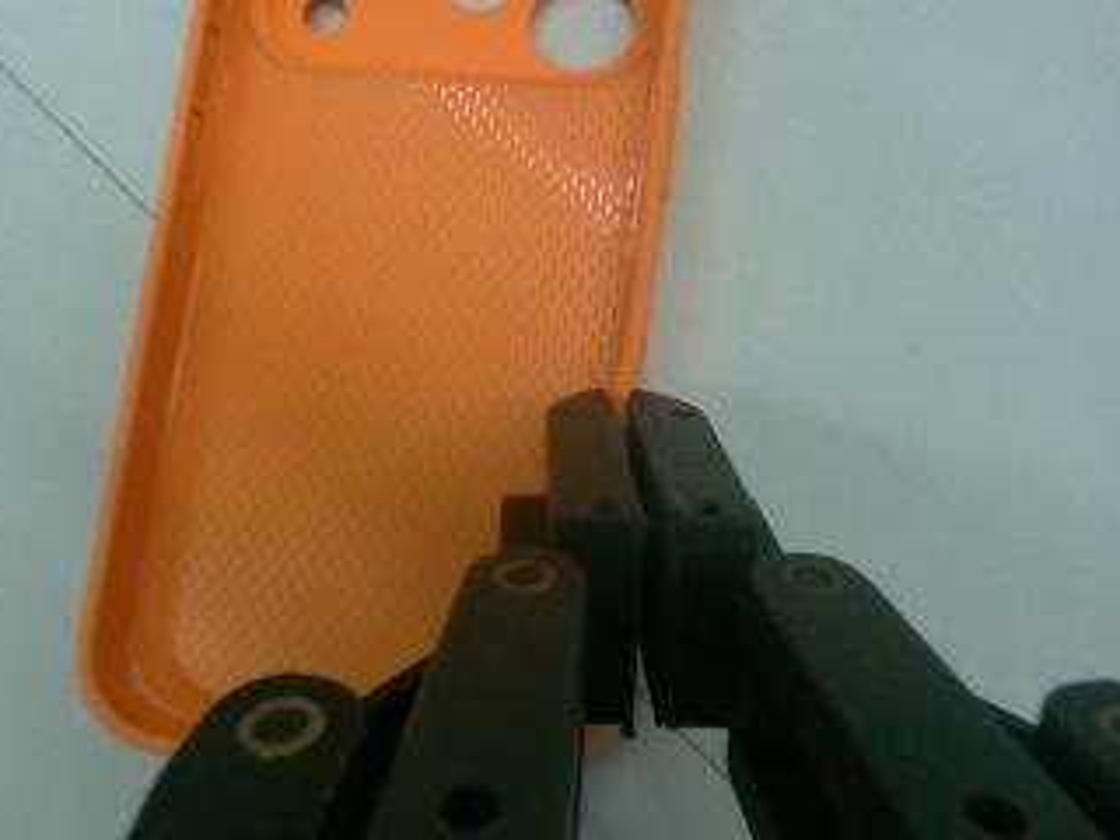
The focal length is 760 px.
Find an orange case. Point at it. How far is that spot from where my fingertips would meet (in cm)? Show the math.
Where the fingertips would meet: at (608, 463), depth: about 11.2 cm
Orange case: at (397, 288), depth: about 10.3 cm
Forward = object depth - fingertip depth = 10.3 - 11.2 = -0.9 cm
Right of the fingertips: about -2.9 cm
Down from the fingertips: about -2.4 cm
Straight-line distance = sqrt(forward^2 + right^2 + down^2) = sqrt((-0.9)^2 + (-2.9)^2 + (-2.4)^2) = 3.9 cm
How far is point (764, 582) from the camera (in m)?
0.068
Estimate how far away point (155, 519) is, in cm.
10.2
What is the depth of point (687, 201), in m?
0.118
